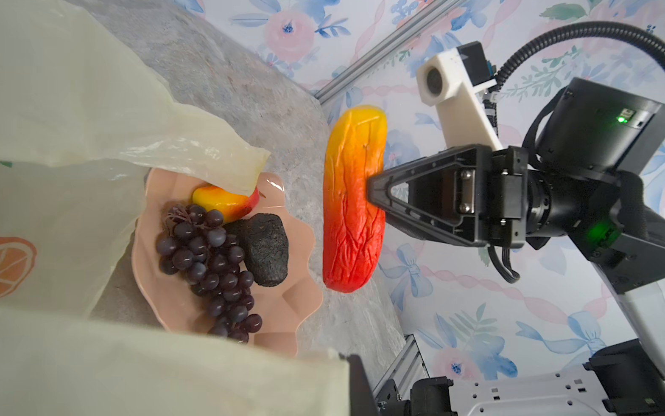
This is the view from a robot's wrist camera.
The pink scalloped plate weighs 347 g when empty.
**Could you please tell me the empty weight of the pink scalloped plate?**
347 g

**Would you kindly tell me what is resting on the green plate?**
The plate is pink, holding fruit.

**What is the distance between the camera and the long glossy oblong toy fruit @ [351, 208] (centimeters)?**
18.0 centimetres

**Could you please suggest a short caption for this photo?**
Robot gripper beside a fruit plate

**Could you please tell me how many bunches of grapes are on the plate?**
There is one bunch of grapes on the plate.

